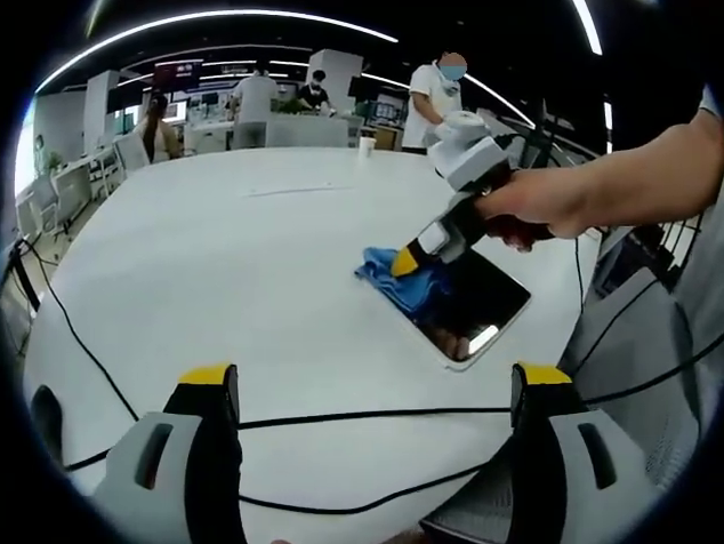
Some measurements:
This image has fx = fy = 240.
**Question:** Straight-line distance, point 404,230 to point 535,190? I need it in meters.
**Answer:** It's about 0.305 m.

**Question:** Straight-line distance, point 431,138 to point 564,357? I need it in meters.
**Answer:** It's about 1.724 m.

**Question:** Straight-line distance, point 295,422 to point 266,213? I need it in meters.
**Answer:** It's about 0.394 m.

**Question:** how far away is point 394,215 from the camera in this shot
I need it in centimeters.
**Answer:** 51.6 cm from the camera.

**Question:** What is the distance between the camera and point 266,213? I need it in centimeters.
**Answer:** It's about 44.6 cm away.

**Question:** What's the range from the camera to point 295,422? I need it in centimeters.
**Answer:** That's 16.2 cm.

